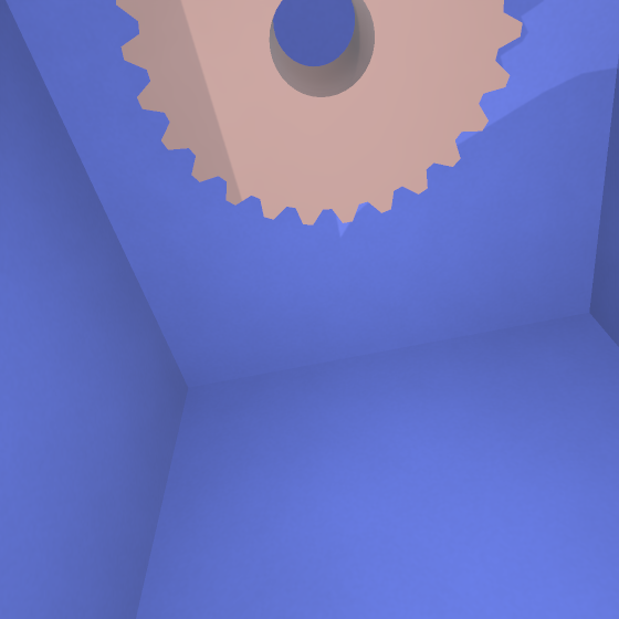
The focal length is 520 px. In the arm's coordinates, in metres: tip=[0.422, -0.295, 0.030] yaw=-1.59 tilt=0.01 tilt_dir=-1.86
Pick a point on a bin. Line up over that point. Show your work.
Bin: at (307, 352)
Spot straight below the gripper: (263, 443)
Error right in the image ≈ 0.011 m
Error up in the image ≈ 0.031 m
Image right, in the arm's axes = (cos(yaw), sin(yaw)) = (cos(-1.59), sin(-1.59)) = (-0.019, -1.000)
Image up, in the arm's axes = (-sin(yaw), cos(yaw)) = (1.000, -0.019)
Move = error right * image right + error up * image up = 0.011 * (-0.019, -1.000) + 0.031 * (1.000, -0.019) = (0.031, -0.012) m
Target = tip + move = (0.422, -0.295) + (0.031, -0.012) = (0.453, -0.307) m
Distance to move = sqrt(0.031^2 + (-0.012)^2) = 0.033 m
Lined up before moving (within 0.02 m)? 0.033 >= 0.02, so no
